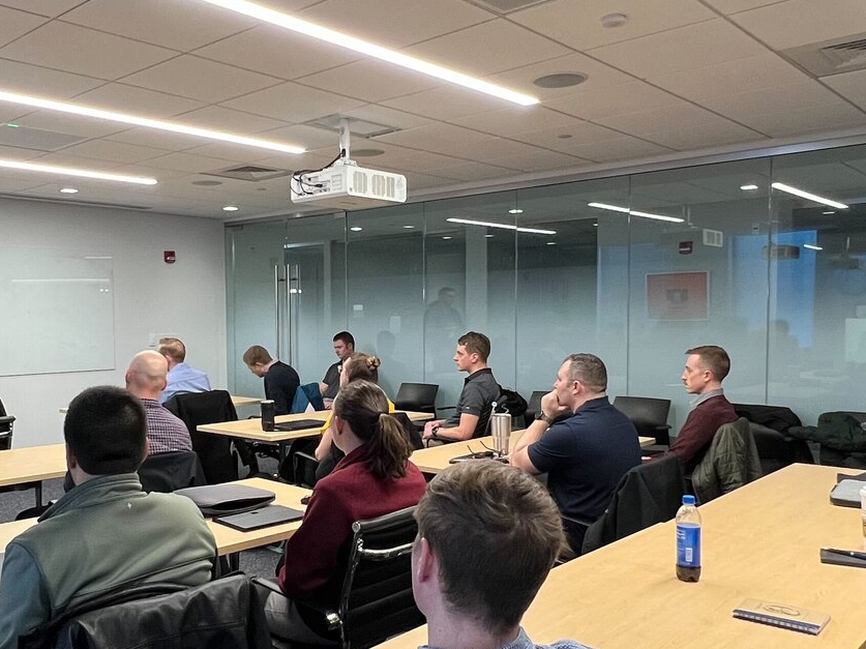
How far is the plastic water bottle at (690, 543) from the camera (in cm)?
234.1
